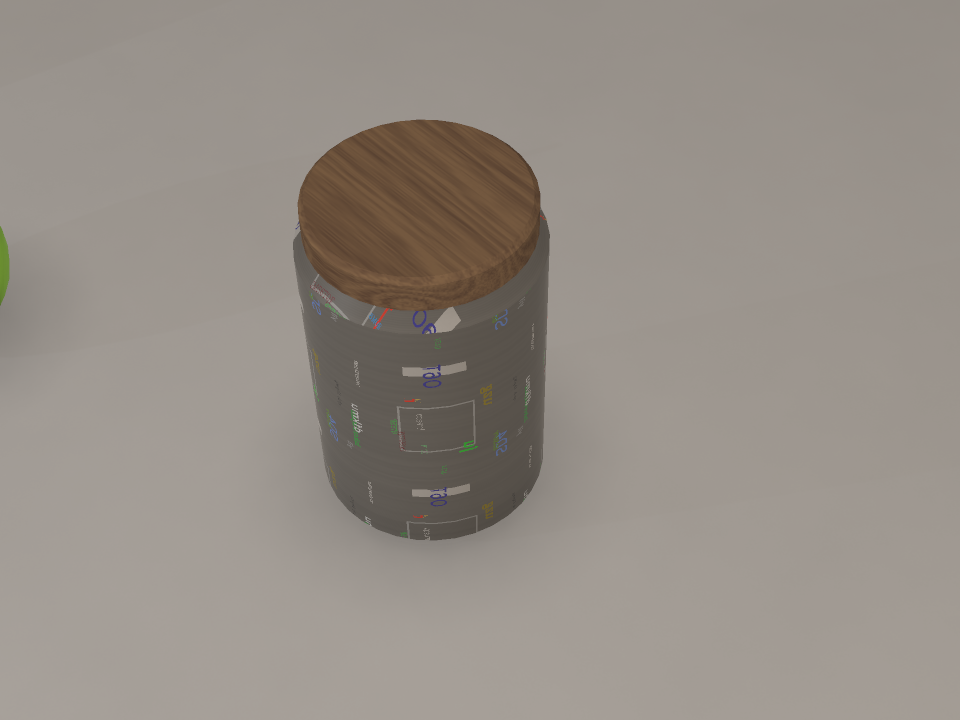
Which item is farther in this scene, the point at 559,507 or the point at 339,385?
the point at 559,507

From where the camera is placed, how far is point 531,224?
0.473 metres

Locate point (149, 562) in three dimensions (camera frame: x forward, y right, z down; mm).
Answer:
(557, -123, 76)

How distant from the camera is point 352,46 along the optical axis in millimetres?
762

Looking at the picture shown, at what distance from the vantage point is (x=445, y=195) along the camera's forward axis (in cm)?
48.1

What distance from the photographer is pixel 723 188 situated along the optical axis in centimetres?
68.8

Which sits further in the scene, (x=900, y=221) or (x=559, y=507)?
(x=900, y=221)

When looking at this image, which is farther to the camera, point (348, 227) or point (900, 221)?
point (900, 221)

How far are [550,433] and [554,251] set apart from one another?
10.3 centimetres

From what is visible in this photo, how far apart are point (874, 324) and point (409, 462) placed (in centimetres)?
22.8

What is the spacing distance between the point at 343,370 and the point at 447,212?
6.4cm

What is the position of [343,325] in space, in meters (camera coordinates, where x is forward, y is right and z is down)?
(0.477, -0.044, -0.011)

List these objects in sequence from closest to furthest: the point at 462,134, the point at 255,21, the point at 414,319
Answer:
the point at 414,319 < the point at 462,134 < the point at 255,21

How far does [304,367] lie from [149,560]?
0.353 ft

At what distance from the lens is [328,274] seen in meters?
0.470

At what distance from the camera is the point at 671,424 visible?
1.958ft

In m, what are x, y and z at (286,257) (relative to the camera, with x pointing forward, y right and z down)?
(0.662, -0.086, -0.045)

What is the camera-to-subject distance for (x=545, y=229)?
0.497 m

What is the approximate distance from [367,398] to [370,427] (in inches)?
0.61

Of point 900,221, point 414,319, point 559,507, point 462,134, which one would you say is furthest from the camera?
point 900,221

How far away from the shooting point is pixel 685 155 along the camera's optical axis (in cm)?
70.3

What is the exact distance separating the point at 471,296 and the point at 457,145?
0.060 metres

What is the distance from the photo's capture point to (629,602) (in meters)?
0.543
